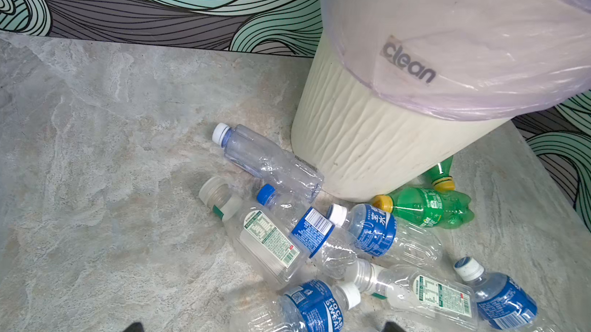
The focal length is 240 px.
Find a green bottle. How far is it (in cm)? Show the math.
Location: (429, 207)
Endpoints: (371, 203), (471, 211)
Size in pixels = sqrt((471 - 371)^2 + (211 - 203)^2) = 100 px
Actual size: about 16.4 cm
Distance from the camera = focal length * actual size / size in pixels = 240 * 16.4 / 100 = 39.4 cm
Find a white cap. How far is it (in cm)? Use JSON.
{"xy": [468, 268], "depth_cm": 36.5}
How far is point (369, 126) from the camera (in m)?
0.28
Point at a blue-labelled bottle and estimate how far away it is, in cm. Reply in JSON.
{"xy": [507, 307], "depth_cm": 33.5}
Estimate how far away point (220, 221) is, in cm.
35.9
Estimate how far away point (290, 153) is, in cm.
37.6
